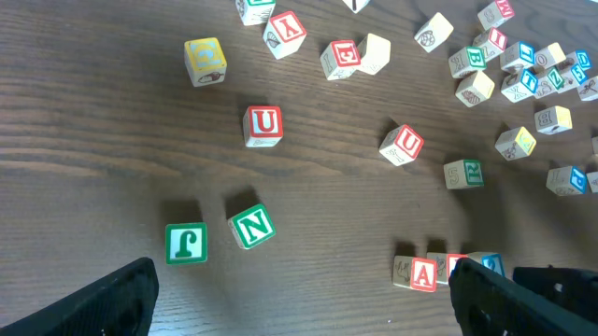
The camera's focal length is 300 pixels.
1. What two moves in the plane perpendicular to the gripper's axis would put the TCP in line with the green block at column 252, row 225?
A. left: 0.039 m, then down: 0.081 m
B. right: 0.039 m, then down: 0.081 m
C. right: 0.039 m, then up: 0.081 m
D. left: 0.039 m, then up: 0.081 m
A. left: 0.039 m, then down: 0.081 m
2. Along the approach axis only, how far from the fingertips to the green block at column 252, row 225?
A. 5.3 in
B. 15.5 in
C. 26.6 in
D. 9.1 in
A. 5.3 in
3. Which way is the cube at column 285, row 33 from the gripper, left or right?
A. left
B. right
A. left
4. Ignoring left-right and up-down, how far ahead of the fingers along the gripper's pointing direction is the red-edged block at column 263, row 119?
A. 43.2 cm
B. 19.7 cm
B. 19.7 cm
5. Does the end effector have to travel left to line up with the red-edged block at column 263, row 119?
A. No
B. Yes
B. Yes
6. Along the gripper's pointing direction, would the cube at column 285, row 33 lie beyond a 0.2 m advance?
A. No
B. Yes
B. Yes
